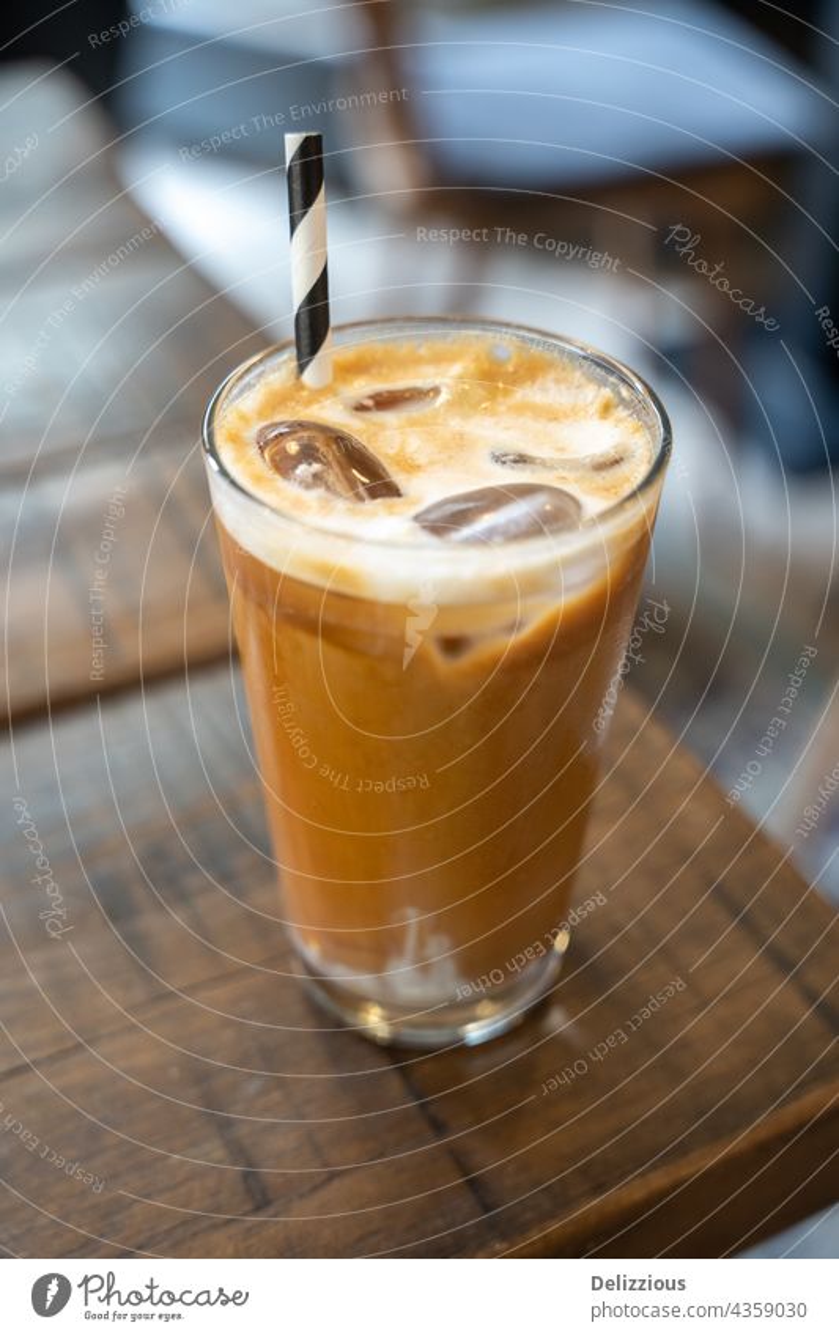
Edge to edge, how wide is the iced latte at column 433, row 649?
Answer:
7 centimeters
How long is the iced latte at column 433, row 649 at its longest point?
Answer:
14 centimeters
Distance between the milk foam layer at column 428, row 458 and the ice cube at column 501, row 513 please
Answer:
3 centimeters
